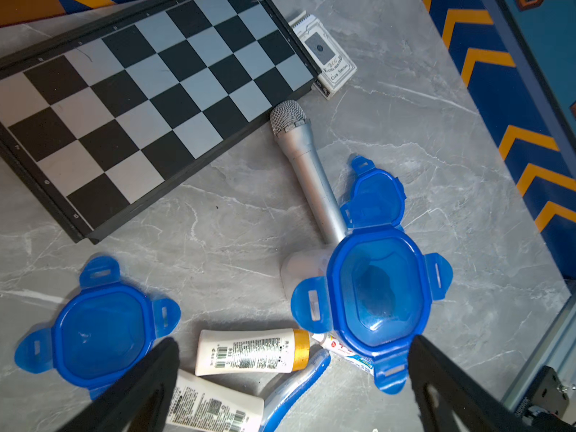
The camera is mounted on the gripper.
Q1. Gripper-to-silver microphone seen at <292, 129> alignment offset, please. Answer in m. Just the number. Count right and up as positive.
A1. (+0.00, +0.04)

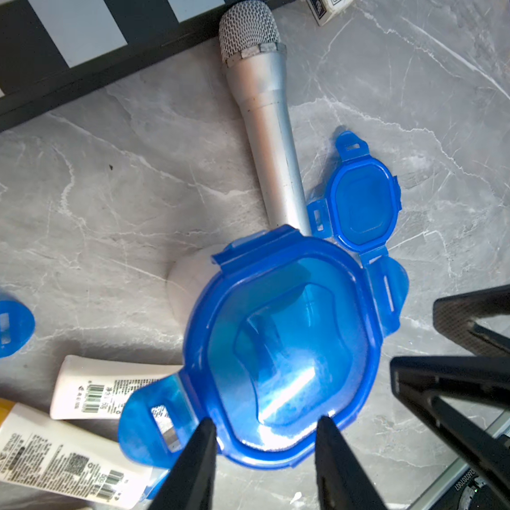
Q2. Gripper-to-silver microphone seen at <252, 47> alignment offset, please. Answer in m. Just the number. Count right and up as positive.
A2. (-0.01, +0.12)

